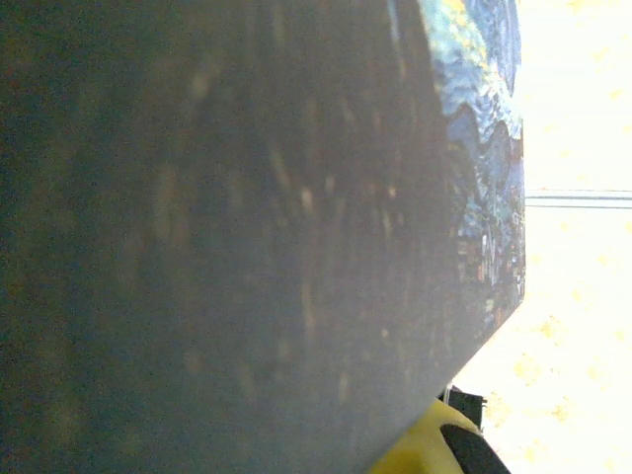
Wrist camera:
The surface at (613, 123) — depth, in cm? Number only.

60.9

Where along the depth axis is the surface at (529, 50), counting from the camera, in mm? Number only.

499

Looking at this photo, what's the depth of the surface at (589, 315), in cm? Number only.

72.2

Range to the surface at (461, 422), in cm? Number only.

6.4

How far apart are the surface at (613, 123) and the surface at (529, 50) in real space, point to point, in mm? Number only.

233

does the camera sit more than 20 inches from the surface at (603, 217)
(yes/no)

Yes

